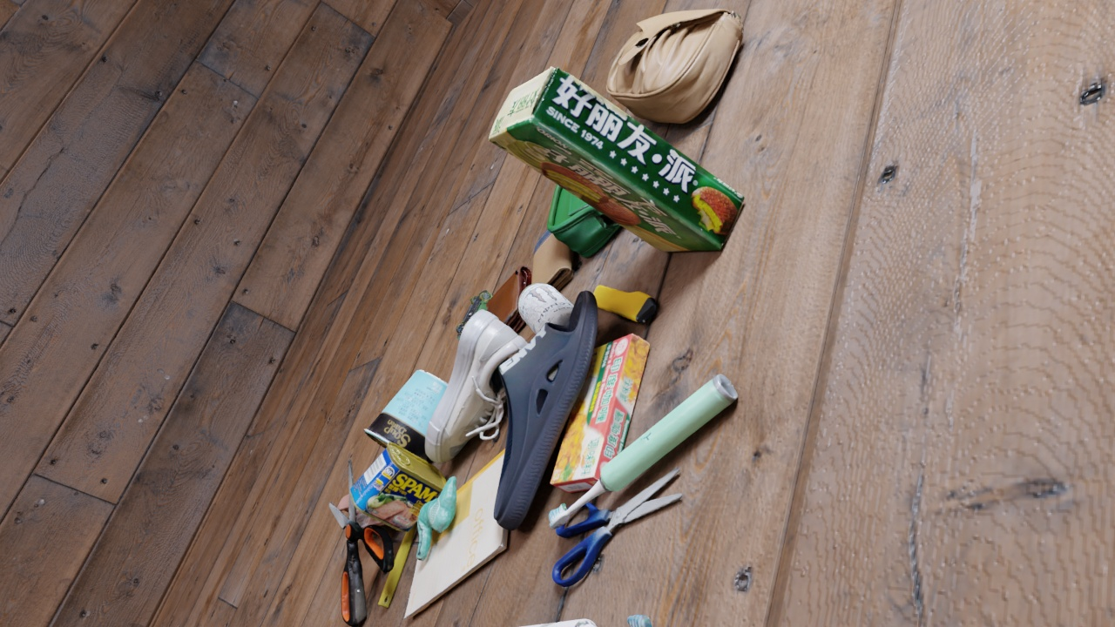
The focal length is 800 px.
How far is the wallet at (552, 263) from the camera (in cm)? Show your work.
Edges: (552, 233), (552, 285)
Real size across the line of sight ≈ 7.3 cm
Apparent size = 285 - 233 = 52 px
Distance from the camera = focal length × real size / apparent size = 800 × 7.3 / 52 = 112.3 cm
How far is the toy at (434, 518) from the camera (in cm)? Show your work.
Edges: (455, 476), (419, 560)
Real size across the line of sight ≈ 11.3 cm
Apparent size = √((455 - 419)² + (560 - 476)²) = 91 px
Distance from the camera = focal length × real size / apparent size = 800 × 11.3 / 91 = 99.3 cm
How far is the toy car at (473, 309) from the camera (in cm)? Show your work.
Edges: (490, 292), (456, 329)
Real size across the line of sight ≈ 7.9 cm
Apparent size = √((490 - 456)² + (329 - 292)²) = 50 px
Distance from the camera = focal length × real size / apparent size = 800 × 7.9 / 50 = 126.4 cm
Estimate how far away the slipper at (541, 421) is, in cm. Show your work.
Edges: (592, 294), (494, 519)
Real size across the line of sight ≈ 26.1 cm
Apparent size = √((592 - 494)² + (519 - 294)²) = 245 px
Distance from the camera = focal length × real size / apparent size = 800 × 26.1 / 245 = 85.2 cm
